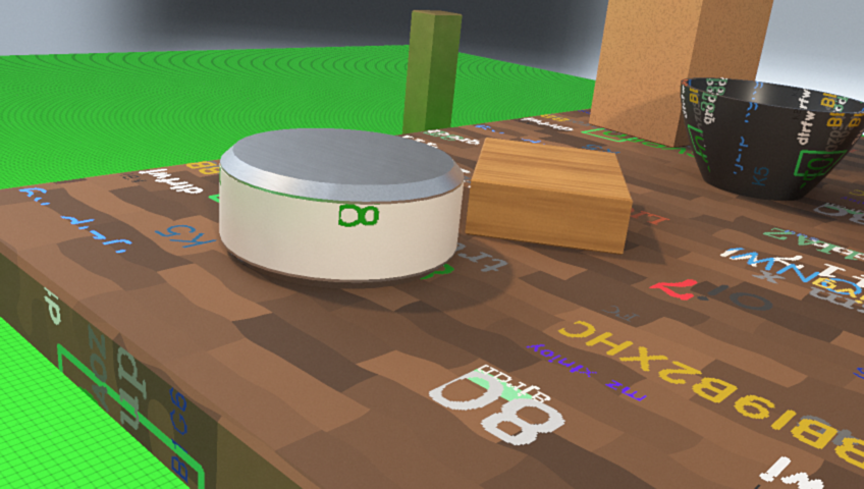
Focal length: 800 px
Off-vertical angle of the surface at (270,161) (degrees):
90
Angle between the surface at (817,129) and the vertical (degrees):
16
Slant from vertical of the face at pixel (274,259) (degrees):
0
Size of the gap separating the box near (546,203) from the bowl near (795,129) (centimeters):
6.1
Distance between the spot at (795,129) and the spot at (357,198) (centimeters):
24.1
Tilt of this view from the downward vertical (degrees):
70
